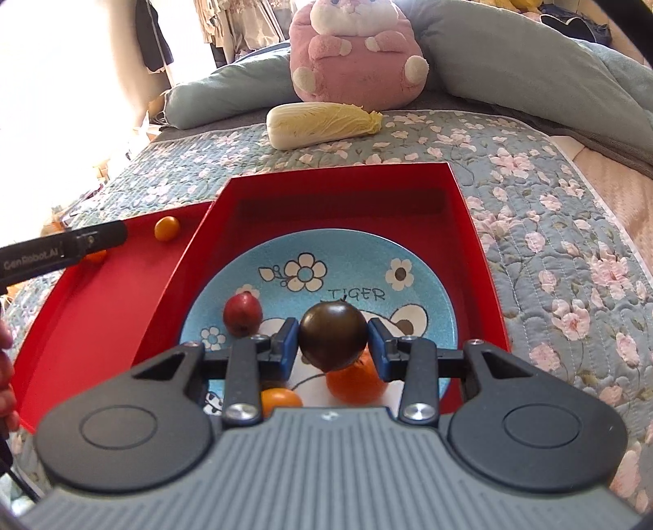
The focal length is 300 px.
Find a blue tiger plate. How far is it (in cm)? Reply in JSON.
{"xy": [416, 265], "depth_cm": 23.5}
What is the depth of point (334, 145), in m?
0.494
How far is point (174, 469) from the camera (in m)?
0.036
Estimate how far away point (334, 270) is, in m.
0.273
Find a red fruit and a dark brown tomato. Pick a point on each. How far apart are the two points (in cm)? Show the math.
Red fruit: pixel (242, 314), depth ≈ 22.2 cm
Dark brown tomato: pixel (333, 336), depth ≈ 12.0 cm
Gap across the image ≈ 7.1 cm
Depth gap = 22.2 − 12.0 = 10.2 cm
Distance = √(gap across the image² + depth gap²) = √(7.1² + 10.2²) = 12.4 cm
